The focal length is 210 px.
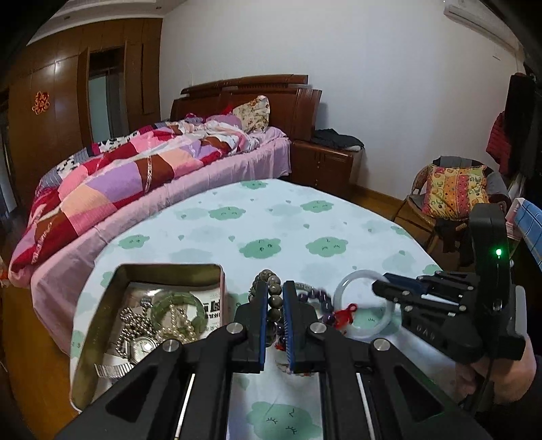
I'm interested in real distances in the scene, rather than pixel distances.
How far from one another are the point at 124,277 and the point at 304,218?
316 mm

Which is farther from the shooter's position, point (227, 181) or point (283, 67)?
point (283, 67)

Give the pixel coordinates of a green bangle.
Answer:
(176, 300)

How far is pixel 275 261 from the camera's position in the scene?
300 millimetres

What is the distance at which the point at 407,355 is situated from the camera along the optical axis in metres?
0.17

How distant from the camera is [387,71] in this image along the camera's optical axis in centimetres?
111.5

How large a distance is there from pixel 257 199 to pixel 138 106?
3.28m

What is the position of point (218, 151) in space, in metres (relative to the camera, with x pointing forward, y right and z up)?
(1.153, -0.329, 0.488)

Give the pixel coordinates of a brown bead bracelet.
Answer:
(272, 290)

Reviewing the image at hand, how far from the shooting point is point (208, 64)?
1844 mm

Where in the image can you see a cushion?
[454,193]

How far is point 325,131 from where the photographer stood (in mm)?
1650

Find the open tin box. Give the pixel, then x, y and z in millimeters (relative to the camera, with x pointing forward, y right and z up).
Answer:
(101, 305), at (162, -190, -80)

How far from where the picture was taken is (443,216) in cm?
76.2

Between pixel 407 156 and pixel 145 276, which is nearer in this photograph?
pixel 145 276

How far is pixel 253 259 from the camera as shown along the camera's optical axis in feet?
0.99

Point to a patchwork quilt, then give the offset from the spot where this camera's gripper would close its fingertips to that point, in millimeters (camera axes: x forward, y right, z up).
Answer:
(118,183), offset (545, -644, 243)

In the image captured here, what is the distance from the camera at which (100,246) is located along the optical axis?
578mm

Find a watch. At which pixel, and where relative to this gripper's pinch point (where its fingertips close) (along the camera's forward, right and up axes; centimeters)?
(140, 347), offset (3.0, -13.8, -8.5)

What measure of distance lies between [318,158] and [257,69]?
1.24 metres

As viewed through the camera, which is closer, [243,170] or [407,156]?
[243,170]

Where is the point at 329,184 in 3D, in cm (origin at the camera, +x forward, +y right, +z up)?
(156.3, 43.7, 37.7)

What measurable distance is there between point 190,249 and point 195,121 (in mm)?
1993
